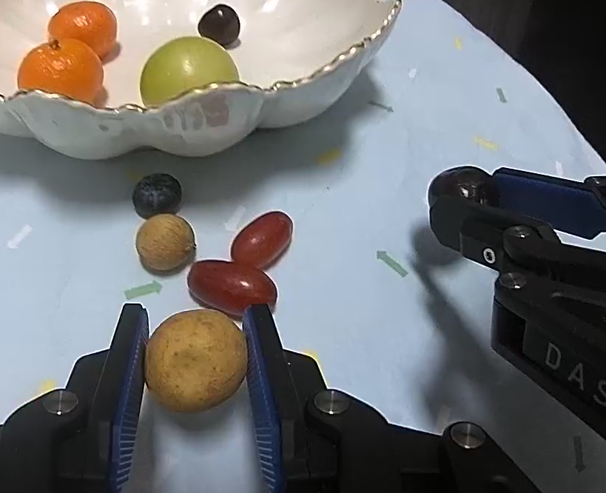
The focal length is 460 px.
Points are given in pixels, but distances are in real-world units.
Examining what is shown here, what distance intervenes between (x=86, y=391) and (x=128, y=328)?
0.090 ft

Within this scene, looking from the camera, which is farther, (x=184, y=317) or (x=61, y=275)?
(x=61, y=275)

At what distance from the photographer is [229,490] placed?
127 mm

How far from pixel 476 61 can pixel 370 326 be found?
0.234m

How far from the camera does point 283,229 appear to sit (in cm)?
18.4

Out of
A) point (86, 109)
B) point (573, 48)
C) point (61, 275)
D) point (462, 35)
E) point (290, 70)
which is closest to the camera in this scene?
point (86, 109)

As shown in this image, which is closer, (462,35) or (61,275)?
(61,275)

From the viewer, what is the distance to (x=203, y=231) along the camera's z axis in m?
0.190

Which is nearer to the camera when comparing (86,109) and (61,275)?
(86,109)

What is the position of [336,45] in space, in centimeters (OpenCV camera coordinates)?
(2.4, -11.9, 25.6)

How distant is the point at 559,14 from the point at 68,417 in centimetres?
81.2

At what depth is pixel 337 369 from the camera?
16.0 centimetres

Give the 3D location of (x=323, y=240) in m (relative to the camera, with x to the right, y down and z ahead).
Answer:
(0.009, -0.003, 0.196)

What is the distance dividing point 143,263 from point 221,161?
69mm

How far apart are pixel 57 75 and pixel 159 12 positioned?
14.7 cm

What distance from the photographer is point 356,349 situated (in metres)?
0.166

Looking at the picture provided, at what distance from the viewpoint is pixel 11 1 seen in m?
0.238

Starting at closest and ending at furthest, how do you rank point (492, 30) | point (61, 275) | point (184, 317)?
point (184, 317)
point (61, 275)
point (492, 30)

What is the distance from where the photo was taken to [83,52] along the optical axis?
0.199 m

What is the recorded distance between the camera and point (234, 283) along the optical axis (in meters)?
0.161

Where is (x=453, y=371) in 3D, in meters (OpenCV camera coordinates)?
(0.060, 0.048, 0.165)

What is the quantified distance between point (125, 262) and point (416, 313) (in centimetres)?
11.9

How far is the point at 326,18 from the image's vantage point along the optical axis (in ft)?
0.905
